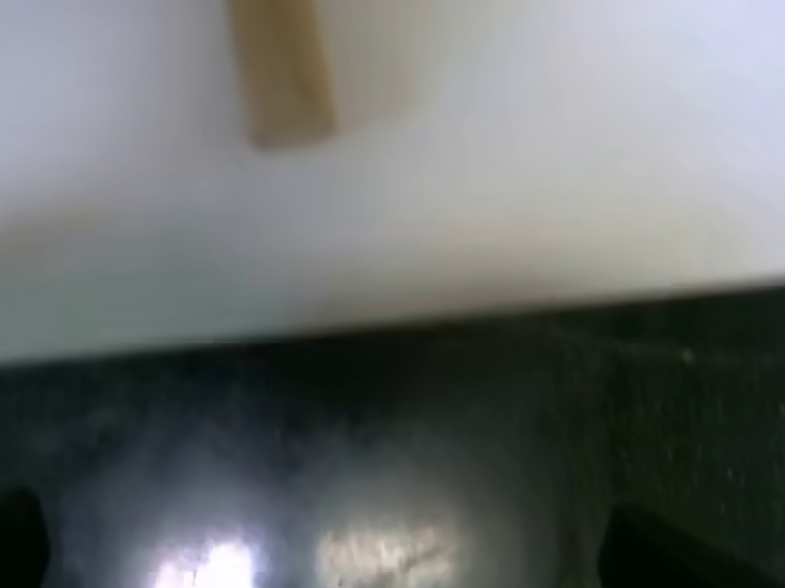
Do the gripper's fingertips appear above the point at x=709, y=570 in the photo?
Yes.
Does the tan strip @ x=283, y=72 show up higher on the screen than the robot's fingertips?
Yes.
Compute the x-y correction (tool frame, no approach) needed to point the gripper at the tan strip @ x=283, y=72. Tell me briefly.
Approximately 0.3 inches to the left and 2.5 inches up.
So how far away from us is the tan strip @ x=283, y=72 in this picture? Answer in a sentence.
It's about 4.3 inches away.
